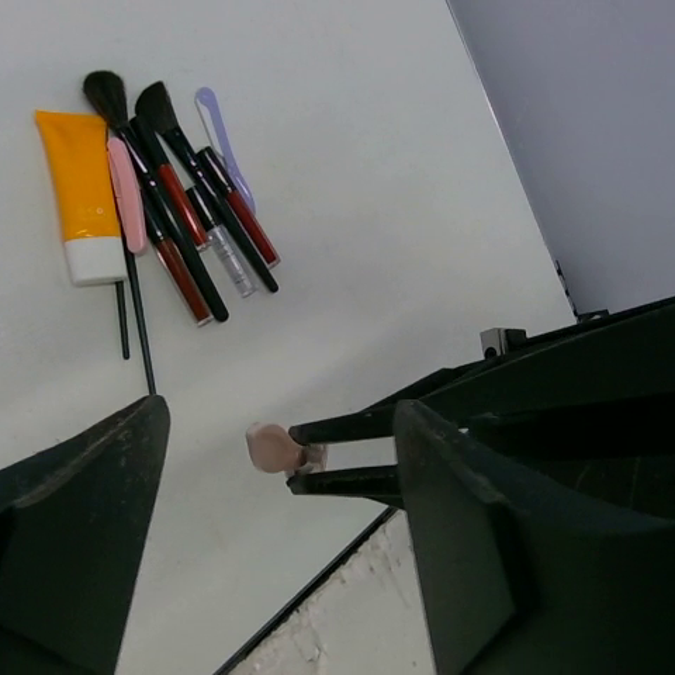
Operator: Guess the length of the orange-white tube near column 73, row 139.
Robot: approx. 4.5 in
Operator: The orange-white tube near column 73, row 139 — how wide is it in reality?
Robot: approx. 1.3 in
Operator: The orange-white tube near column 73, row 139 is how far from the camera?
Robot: approx. 14.0 in
